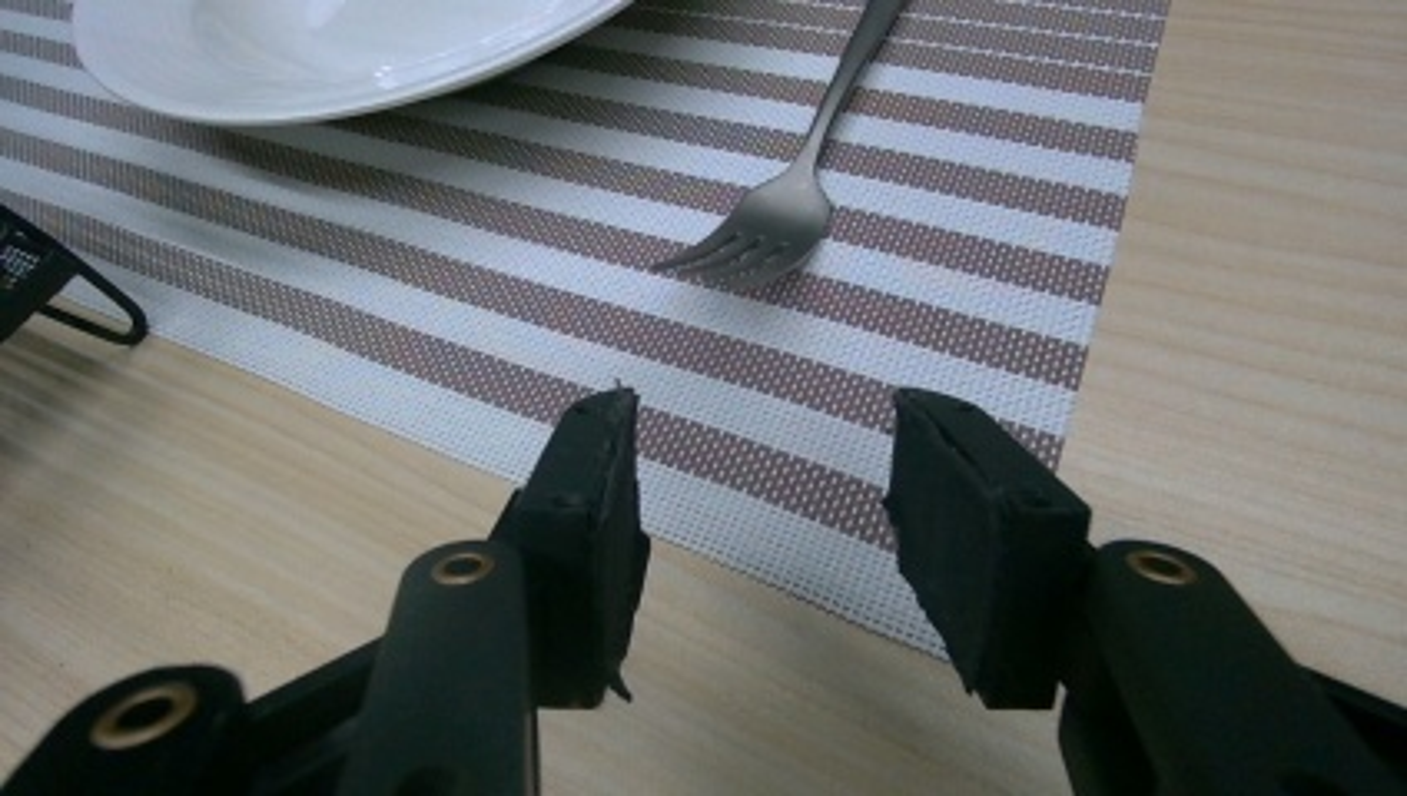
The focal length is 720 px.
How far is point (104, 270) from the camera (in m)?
0.206
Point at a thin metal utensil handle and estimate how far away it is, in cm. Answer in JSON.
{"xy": [851, 64], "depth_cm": 19.8}
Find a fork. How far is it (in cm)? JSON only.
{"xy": [768, 233], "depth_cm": 17.2}
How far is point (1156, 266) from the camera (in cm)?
15.7
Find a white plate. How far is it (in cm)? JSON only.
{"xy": [220, 61], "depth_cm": 20.9}
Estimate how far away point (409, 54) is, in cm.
22.7
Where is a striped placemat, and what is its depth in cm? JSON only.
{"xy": [396, 257], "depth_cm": 19.1}
